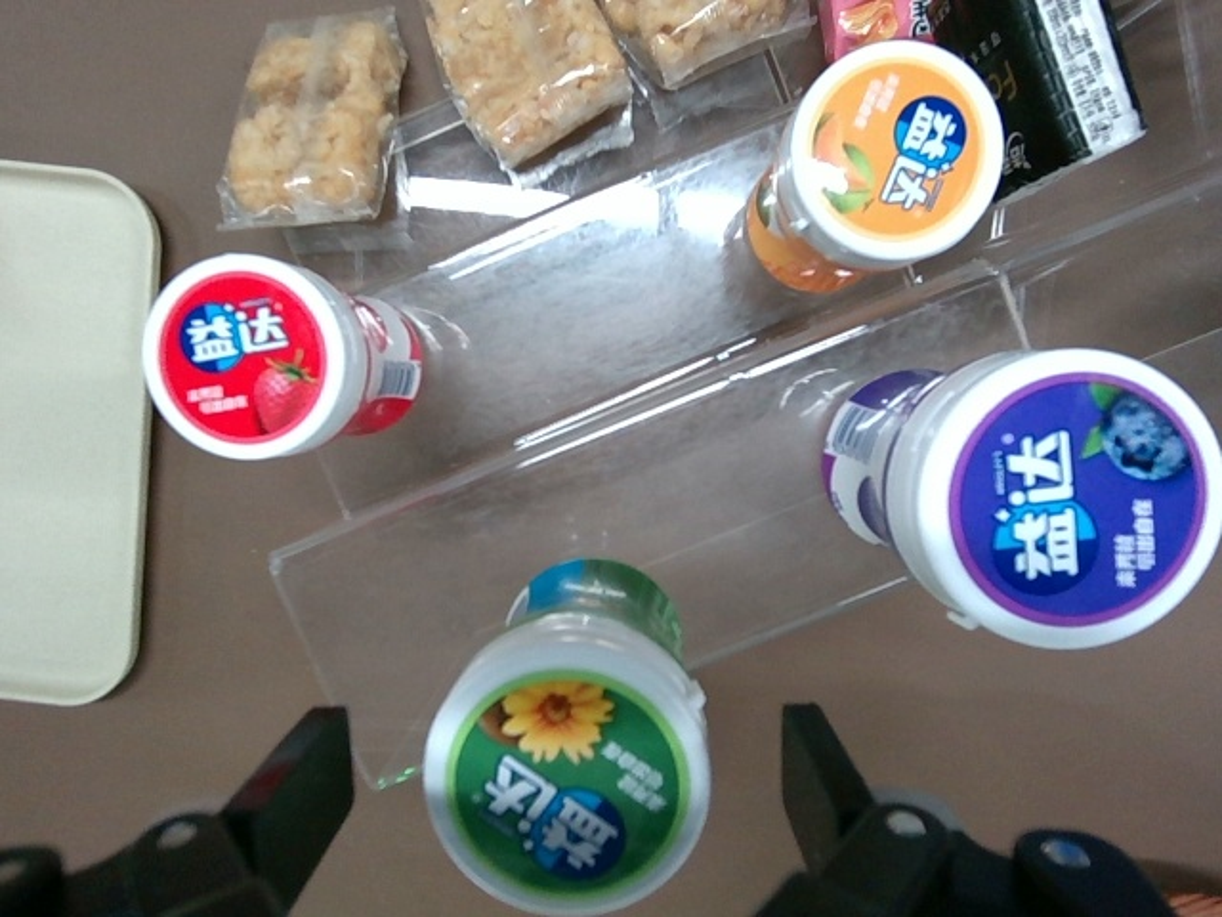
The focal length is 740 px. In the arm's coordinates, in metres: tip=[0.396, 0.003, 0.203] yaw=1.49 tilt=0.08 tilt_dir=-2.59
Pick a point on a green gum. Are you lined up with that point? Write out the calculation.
Green gum: at (568, 768)
Spot straight below the gripper: (573, 712)
Error right in the picture ≈ 0.001 m
Error up in the picture ≈ -0.002 m
Picture right, in the arm's axes = (cos(yaw), sin(yaw)) = (cos(1.49), sin(1.49)) = (0.081, 0.997)
Picture up, in the arm's axes = (-sin(yaw), cos(yaw)) = (-0.997, 0.081)
Move = error right * picture right + error up * picture up = 0.001 * (0.081, 0.997) + (-0.002) * (-0.997, 0.081) = (0.002, 0.001) m
Goal = tip + move = (0.396, 0.003) + (0.002, 0.001) = (0.398, 0.004) m
Distance to move = sqrt(0.002^2 + 0.001^2) = 0.002 m
Lined up (within 0.02 m)? 0.002 < 0.02, so yes
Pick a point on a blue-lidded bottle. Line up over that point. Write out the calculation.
Blue-lidded bottle: at (1060, 497)
Spot straight below the gripper: (573, 712)
Error right in the picture ≈ 0.089 m
Error up in the picture ≈ 0.047 m
Picture right, in the arm's axes = (cos(yaw), sin(yaw)) = (cos(1.49), sin(1.49)) = (0.081, 0.997)
Picture up, in the arm's axes = (-sin(yaw), cos(yaw)) = (-0.997, 0.081)
Move = error right * picture right + error up * picture up = 0.089 * (0.081, 0.997) + 0.047 * (-0.997, 0.081) = (-0.040, 0.093) m
Goal = tip + move = (0.396, 0.003) + (-0.040, 0.093) = (0.356, 0.096) m
Distance to move = sqrt((-0.040)^2 + 0.093^2) = 0.101 m
Lined up to begin with (within 0.02 m)? 0.101 >= 0.02, so no
